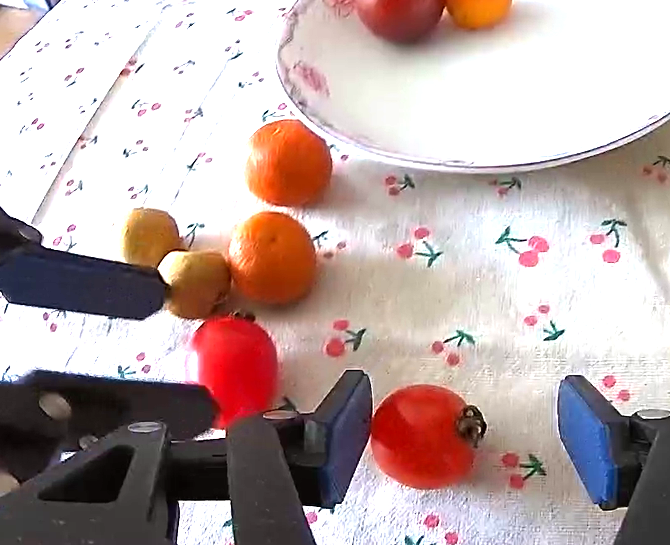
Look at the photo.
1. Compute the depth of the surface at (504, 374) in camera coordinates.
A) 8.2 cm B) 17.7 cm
B
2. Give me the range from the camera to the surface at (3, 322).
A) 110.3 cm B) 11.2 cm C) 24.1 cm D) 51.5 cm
C
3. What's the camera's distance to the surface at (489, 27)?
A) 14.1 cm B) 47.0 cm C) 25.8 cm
C
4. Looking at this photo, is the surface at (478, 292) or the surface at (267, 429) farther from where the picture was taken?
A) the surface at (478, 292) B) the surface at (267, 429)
A
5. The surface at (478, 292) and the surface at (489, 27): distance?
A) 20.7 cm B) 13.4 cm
B
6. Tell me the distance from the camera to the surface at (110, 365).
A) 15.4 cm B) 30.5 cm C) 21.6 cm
C
